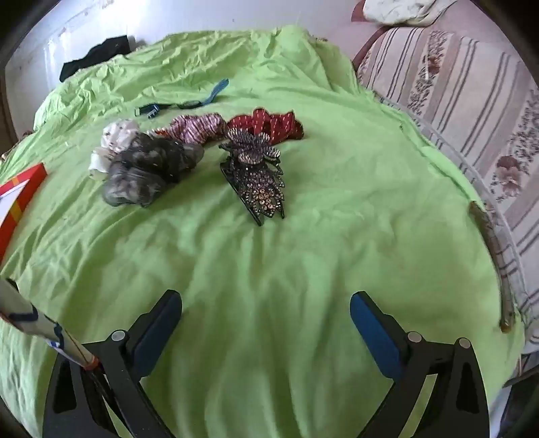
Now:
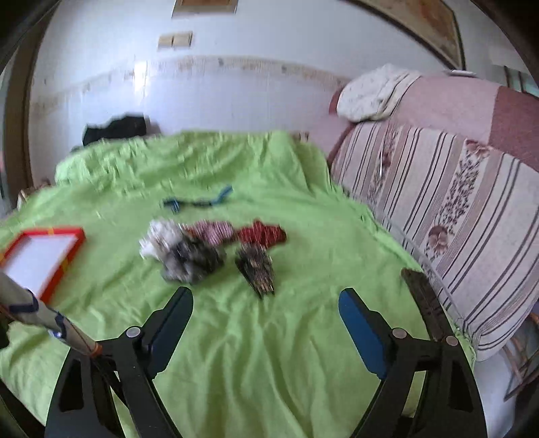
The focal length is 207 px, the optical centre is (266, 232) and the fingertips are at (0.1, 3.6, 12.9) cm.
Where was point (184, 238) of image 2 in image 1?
[140, 135]
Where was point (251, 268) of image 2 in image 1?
[242, 169]
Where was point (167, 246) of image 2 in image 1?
[118, 151]
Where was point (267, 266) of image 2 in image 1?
[272, 166]
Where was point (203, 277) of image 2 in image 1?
[157, 189]
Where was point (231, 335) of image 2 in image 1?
[196, 301]
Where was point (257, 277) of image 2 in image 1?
[253, 185]
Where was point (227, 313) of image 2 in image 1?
[194, 255]
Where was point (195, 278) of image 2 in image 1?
[144, 192]
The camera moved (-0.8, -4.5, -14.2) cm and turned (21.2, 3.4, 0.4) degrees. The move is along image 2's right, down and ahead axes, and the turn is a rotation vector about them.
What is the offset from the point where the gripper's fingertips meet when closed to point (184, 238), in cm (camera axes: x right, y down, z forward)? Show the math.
In image 1: (140, 135)
Lens distortion: too large to triangulate
Depth by eye ≈ 34.6 cm
Right of the camera ≈ -14.3 cm
Down from the camera ≈ 1.0 cm
From the fingertips = (right, down, depth) − fingertips = (-14.3, 1.0, 34.6) − (0.1, 3.6, 12.9) = (-14.4, -2.6, 21.7) cm
Would closing now pinch that exact spot? no
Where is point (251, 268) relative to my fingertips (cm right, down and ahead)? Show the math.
In image 1: (242, 169)
Lens distortion: small
With the camera's turn undone = (242, 169) rotated by (-21.2, -3.4, -0.4) degrees = (230, 247)
Disparity in x = 230 − 251 = -21 px
Pixels from centre = 230 − 266 = -36 px
Depth = (focal length × move right − pixels from centre × move ahead) / disparity = (207 × (-0.8) − (-36) × (-14.2)) / (-21) = (-165.6 − 511.2) / (-21) = -676.8 / (-21) = 32.2 cm
Right of the camera = (x − centre x) × depth / focal length = (251 − 266) × 32.2 / 207 = -2.3 cm
Down from the camera = (y − centre y) × depth / focal length = (268 − 232) × 32.2 / 207 = 5.6 cm
From the fingertips = (right, down, depth) − fingertips = (-2.3, 5.6, 32.2) − (0.1, 3.6, 12.9) = (-2.4, 2.0, 19.3) cm
Would closing now pinch that exact spot? no
